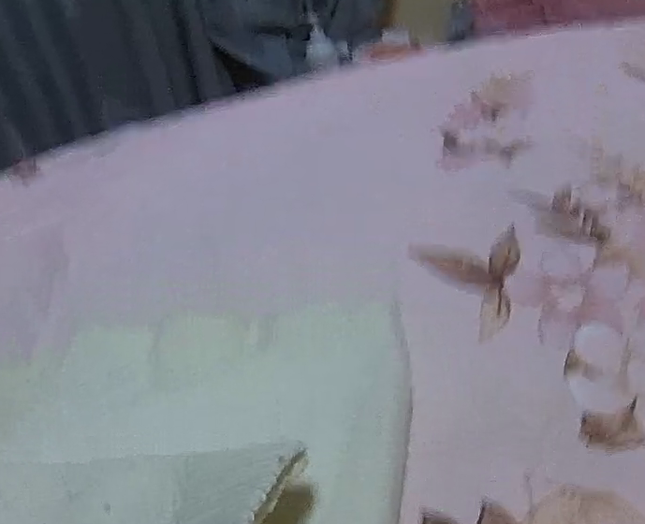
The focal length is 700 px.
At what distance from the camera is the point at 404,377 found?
0.24 metres

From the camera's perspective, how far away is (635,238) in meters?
0.28

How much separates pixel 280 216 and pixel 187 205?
5.7 centimetres

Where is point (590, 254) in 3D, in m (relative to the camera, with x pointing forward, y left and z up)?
(0.278, -0.113, 0.007)

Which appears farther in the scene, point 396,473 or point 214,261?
point 214,261

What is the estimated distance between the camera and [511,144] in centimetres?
36.1

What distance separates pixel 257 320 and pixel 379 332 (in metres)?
0.05

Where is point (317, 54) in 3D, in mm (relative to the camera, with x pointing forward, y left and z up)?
(1320, 1, 406)

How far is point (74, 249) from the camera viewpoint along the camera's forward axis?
35.4cm

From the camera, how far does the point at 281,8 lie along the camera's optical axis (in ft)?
4.59

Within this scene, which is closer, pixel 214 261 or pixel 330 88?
pixel 214 261

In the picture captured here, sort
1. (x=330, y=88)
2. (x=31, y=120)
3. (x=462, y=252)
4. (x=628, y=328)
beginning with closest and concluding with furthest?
1. (x=628, y=328)
2. (x=462, y=252)
3. (x=330, y=88)
4. (x=31, y=120)

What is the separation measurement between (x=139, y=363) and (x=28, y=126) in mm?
1340

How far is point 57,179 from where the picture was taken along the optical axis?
43.4 centimetres

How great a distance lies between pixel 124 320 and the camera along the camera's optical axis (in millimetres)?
296

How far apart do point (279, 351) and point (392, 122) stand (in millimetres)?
191

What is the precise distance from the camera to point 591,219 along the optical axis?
0.30 meters
